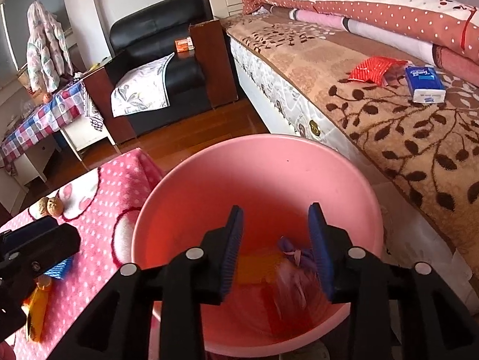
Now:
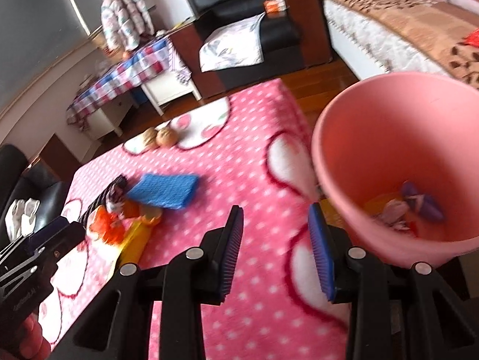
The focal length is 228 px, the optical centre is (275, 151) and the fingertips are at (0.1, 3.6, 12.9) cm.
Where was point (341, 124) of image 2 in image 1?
[174, 201]
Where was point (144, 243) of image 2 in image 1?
[45, 305]
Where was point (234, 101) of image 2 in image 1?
[102, 172]
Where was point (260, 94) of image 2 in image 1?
[121, 165]
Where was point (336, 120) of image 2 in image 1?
[166, 199]
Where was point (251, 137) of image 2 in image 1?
[108, 213]
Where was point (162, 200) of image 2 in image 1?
[49, 269]
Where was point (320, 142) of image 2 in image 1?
[139, 228]
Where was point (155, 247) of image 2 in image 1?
[51, 309]
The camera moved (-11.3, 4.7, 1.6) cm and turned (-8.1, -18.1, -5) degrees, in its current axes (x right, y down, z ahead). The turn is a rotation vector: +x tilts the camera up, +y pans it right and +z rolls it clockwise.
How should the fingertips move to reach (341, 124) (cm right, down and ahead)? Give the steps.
In image 1: (174, 201)
Lens distortion: too large to triangulate
Estimated depth ≈ 24.7 cm
Right of the camera ≈ 7.4 cm
Down from the camera ≈ -3.1 cm
From the fingertips = (right, down, depth) - fingertips = (7.4, -3.1, 24.7) - (0.1, 3.6, 12.9) = (7.3, -6.7, 11.8) cm
Between the fingers? no
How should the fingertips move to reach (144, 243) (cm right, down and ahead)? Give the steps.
In image 1: (45, 305)
Lens distortion: too large to triangulate
Estimated depth ≈ 22.0 cm
Right of the camera ≈ -15.3 cm
Down from the camera ≈ 10.7 cm
From the fingertips = (right, down, depth) - fingertips = (-15.3, 10.7, 22.0) - (0.1, 3.6, 12.9) = (-15.4, 7.1, 9.1) cm
Between the fingers? no
